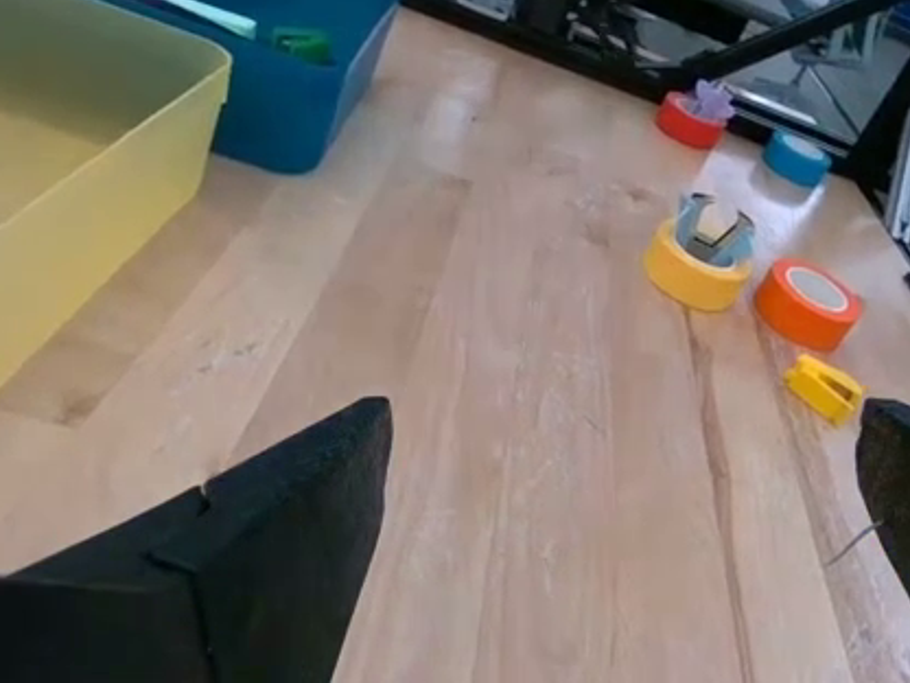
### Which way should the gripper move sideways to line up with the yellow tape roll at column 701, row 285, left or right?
right

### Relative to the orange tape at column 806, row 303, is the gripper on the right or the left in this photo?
left

